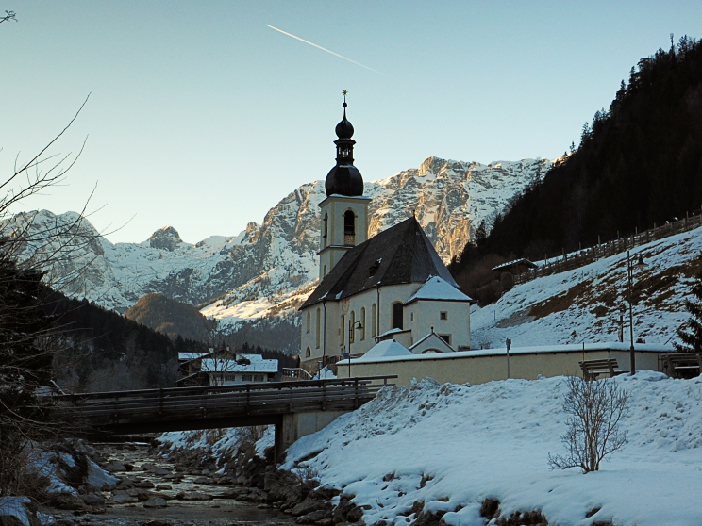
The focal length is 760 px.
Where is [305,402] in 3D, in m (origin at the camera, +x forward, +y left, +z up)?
(29.31, 1.75, -5.39)

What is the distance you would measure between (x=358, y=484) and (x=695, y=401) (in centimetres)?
870

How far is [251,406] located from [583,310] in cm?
3318

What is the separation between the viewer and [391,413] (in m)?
26.8

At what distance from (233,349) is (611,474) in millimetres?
66460

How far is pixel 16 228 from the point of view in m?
8.90

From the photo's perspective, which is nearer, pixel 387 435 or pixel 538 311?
pixel 387 435

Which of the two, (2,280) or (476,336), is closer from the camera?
(2,280)

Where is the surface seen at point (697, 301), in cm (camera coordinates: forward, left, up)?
(4453, -2053, -226)

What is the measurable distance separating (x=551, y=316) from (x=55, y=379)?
4877 cm

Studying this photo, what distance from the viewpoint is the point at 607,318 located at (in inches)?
2006

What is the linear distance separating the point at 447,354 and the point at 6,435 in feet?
74.2

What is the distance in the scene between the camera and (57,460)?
18.1 metres

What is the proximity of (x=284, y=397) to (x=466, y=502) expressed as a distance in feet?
50.0

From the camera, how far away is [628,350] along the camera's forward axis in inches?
961

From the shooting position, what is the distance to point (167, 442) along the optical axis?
164 feet

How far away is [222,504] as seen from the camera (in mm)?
23205

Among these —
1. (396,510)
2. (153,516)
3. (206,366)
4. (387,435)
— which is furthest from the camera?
(206,366)

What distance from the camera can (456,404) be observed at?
24.5 meters

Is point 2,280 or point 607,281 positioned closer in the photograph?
point 2,280

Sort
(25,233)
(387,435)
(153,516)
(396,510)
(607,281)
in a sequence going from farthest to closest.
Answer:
(607,281) > (387,435) > (153,516) > (396,510) > (25,233)

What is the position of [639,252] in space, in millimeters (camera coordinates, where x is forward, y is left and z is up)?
(59478, -22732, 854)

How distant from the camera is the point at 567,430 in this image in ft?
63.2
